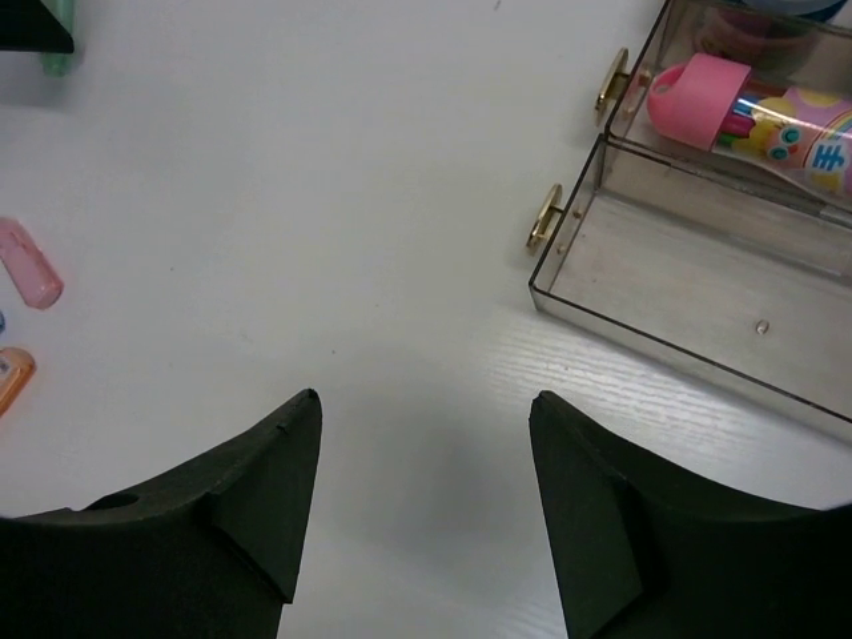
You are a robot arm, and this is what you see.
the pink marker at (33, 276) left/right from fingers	left: 28.8 cm
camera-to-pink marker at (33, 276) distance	37.8 cm
